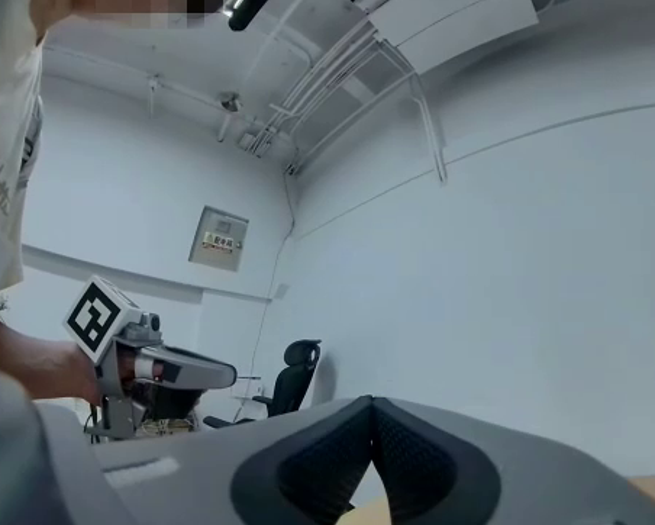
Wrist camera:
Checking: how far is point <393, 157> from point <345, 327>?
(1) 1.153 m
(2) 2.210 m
1
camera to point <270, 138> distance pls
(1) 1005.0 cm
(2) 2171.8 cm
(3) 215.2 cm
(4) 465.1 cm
3
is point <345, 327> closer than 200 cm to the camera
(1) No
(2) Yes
2
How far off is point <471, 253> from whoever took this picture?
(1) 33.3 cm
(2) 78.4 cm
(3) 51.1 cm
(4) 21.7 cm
2
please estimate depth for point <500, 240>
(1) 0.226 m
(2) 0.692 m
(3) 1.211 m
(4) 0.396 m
2
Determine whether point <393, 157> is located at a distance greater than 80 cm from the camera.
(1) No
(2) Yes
2
